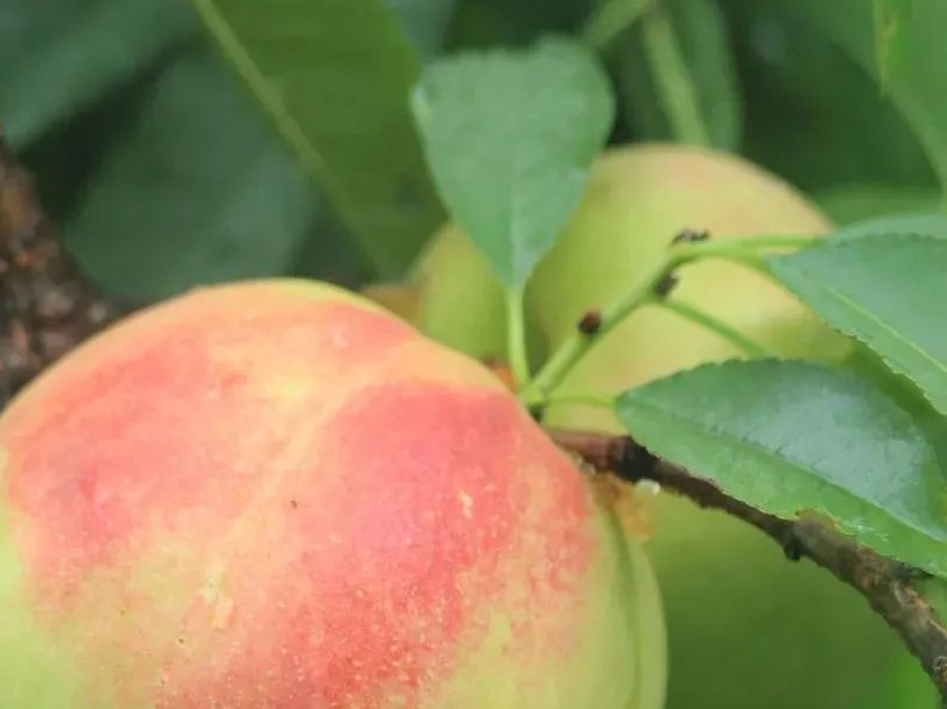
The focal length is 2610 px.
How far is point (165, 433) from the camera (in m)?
0.203
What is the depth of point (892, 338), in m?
0.200
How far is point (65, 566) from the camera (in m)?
0.200
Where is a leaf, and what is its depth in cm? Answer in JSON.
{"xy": [268, 6], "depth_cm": 25.8}
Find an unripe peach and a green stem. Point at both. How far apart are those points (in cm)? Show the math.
Unripe peach: pixel (273, 670), depth: about 19.5 cm
Green stem: pixel (654, 293), depth: about 22.2 cm
Difference across the image: about 4.4 cm
Depth difference = 22.2 - 19.5 = 2.7 cm
Total distance = sqrt(difference across the image^2 + depth difference^2) = sqrt(4.4^2 + 2.7^2) = 5.2 cm
